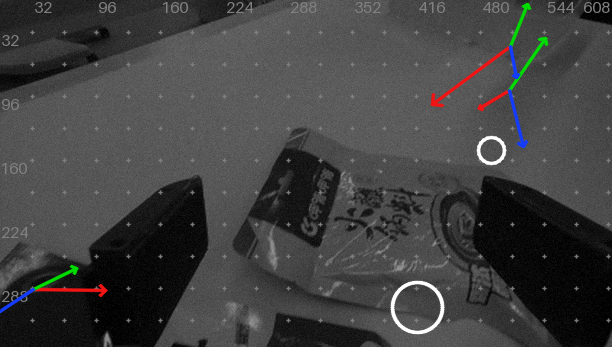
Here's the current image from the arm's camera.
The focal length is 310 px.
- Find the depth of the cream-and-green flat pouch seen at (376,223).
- about 7.9 inches
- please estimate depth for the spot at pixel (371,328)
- about 6.5 inches
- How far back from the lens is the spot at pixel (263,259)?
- about 6.8 inches
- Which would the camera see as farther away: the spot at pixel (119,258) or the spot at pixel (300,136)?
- the spot at pixel (300,136)
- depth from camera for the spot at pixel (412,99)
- about 12.3 inches
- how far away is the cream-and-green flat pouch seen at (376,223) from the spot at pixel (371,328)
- about 2.5 inches
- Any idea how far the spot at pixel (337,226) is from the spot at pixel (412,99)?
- about 6.9 inches
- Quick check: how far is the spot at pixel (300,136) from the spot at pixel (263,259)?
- about 4.4 inches
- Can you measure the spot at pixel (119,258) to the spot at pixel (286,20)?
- about 17.9 inches
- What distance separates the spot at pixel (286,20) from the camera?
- about 17.7 inches
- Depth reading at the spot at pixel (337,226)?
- about 8.0 inches
